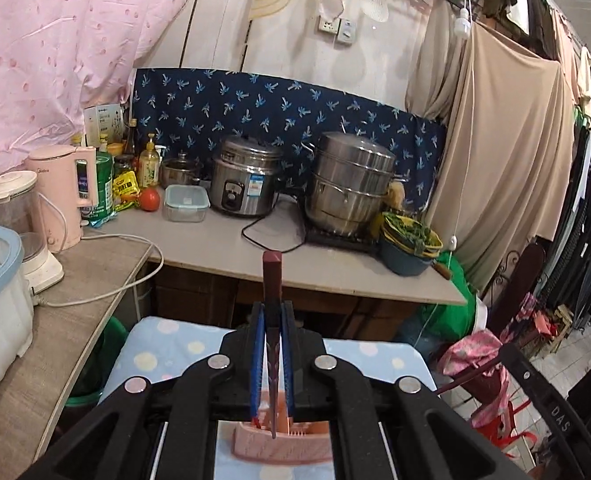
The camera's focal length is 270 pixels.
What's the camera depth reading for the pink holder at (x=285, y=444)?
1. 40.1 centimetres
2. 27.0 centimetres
2. 27.0 centimetres
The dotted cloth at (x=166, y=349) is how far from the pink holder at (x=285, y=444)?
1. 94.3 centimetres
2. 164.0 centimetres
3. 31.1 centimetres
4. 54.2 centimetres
3. 31.1 centimetres
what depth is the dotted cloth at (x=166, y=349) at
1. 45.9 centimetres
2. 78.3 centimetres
1. 45.9 centimetres
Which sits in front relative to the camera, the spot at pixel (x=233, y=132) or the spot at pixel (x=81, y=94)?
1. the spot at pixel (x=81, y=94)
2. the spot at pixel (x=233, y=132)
1. the spot at pixel (x=81, y=94)
